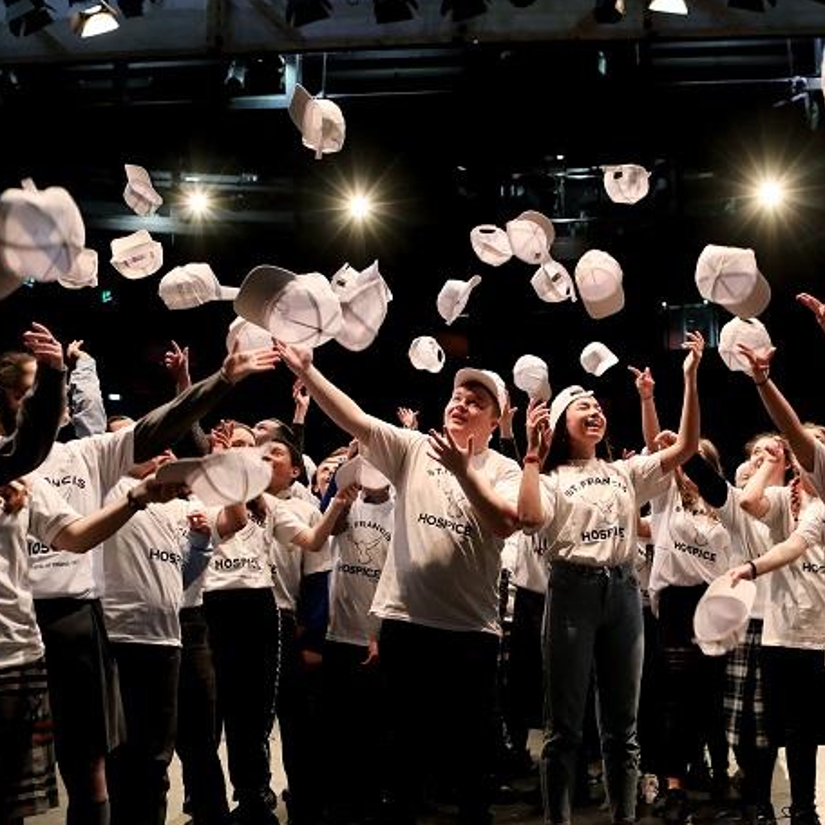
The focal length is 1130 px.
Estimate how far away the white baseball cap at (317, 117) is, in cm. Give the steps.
Edge pixels: (299, 85), (329, 154)
Physical span ~ 31.3 cm
Apparent span = sqrt((329 - 299)**2 + (154 - 85)**2) = 75 px
Distance from the camera = focal length * physical span / apparent span = 1130 * 31.3 / 75 = 471.6 cm
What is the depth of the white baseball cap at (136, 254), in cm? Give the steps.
Edge pixels: (111, 254), (163, 254)
Physical span ~ 21.7 cm
Apparent span = 163 - 111 = 52 px
Distance from the camera = focal length * physical span / apparent span = 1130 * 21.7 / 52 = 471.6 cm
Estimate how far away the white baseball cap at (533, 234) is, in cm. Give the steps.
Edge pixels: (531, 210), (531, 265)
Physical span ~ 25.7 cm
Apparent span = 265 - 210 = 55 px
Distance from the camera = focal length * physical span / apparent span = 1130 * 25.7 / 55 = 528.0 cm
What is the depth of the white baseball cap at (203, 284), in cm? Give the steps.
Edge pixels: (163, 304), (238, 289)
Physical span ~ 30.3 cm
Apparent span = sqrt((238 - 163)**2 + (304 - 289)**2) = 76 px
Distance from the camera = focal length * physical span / apparent span = 1130 * 30.3 / 76 = 450.5 cm
